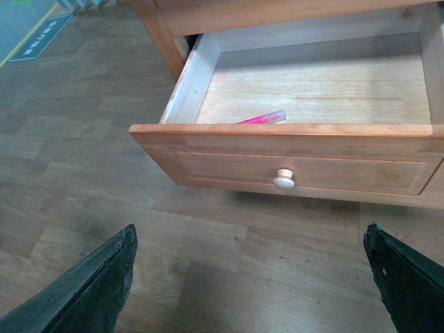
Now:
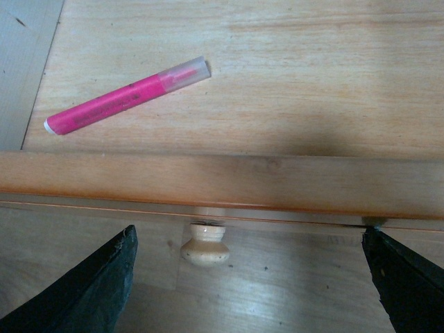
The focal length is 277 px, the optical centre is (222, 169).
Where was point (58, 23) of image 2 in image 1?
[206, 93]
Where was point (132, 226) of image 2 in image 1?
on the gripper
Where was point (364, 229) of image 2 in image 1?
on the gripper
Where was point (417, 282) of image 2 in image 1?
on the gripper
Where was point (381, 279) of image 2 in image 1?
on the gripper
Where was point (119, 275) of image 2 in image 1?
on the gripper
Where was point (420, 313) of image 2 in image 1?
on the gripper
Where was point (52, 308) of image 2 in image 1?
on the gripper
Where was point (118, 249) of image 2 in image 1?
on the gripper
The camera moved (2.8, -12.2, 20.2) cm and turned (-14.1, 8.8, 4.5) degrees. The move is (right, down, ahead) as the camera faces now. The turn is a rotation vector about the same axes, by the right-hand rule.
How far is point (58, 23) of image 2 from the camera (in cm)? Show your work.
Same point in image 1: (206, 93)
Lens distortion: small
Corrected for the turn = (206, 93) rotated by (14.1, -8.8, -4.5) degrees = (149, 13)
Shift in x = 149 - 58 = 91 px
Pixels from centre = 149 - 222 = -73 px
Depth = (focal length * move right - pixels from centre * move ahead) / shift = (277 * 2.8 - (-73) * 20.2) / 91 = (775.6 - (-1474.6)) / 91 = 2250.2 / 91 = 24.7 cm
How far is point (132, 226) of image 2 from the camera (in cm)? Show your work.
Same point in image 1: it moves with the camera, so can't triangulate
Depth: about 9.1 cm
